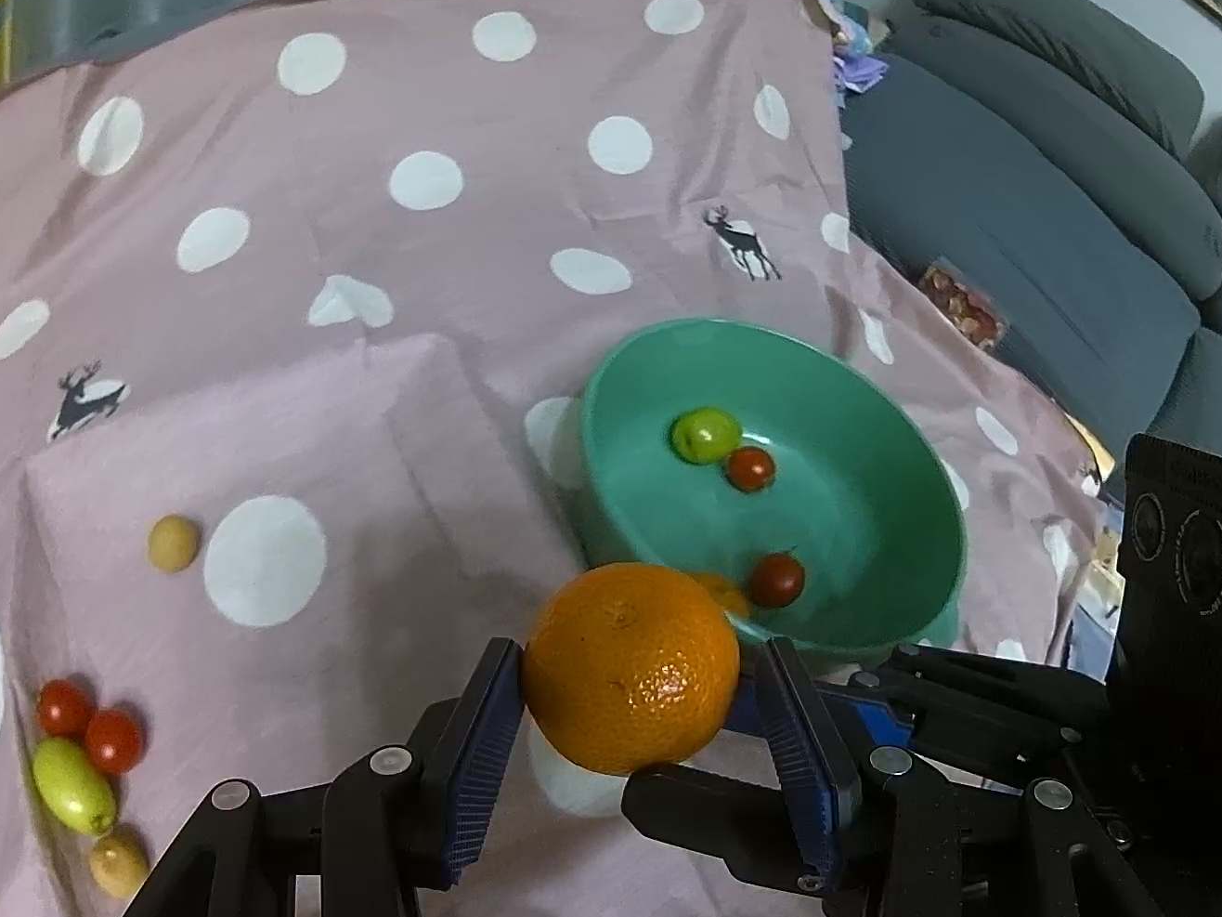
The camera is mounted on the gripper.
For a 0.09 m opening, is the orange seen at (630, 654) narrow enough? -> yep
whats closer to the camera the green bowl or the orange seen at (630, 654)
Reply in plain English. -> It looks like the orange is nearer.
